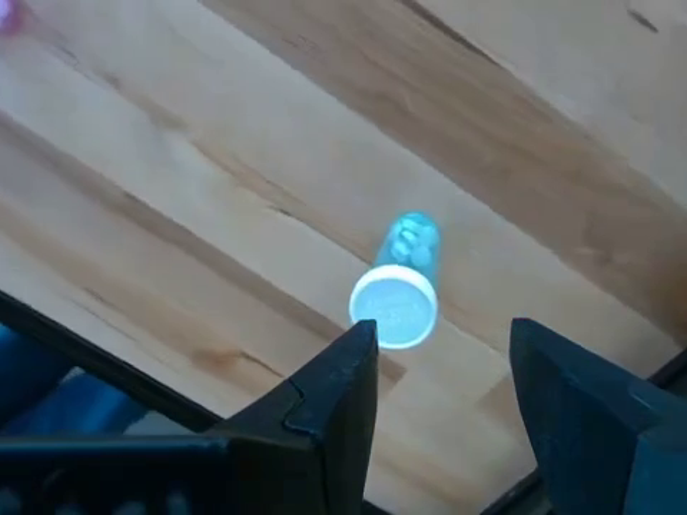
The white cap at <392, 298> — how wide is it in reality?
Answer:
3 cm
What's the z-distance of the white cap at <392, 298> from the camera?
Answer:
14 cm
